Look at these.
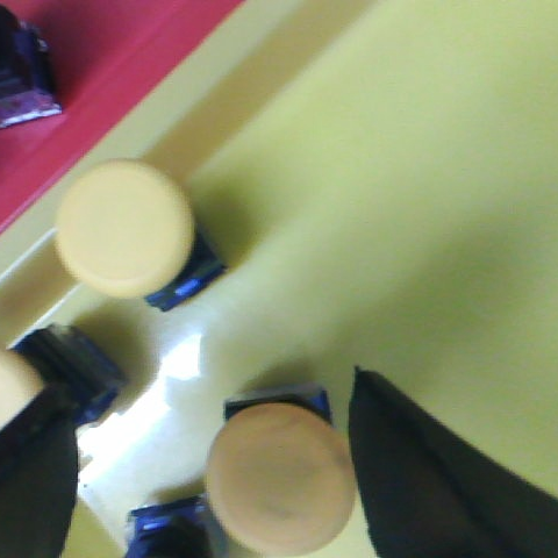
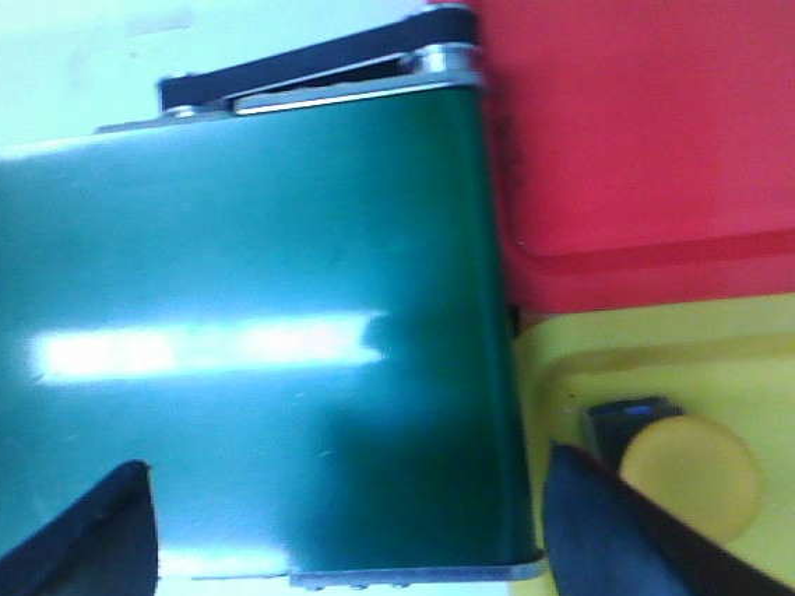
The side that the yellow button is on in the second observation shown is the right.
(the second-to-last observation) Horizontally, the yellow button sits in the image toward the left.
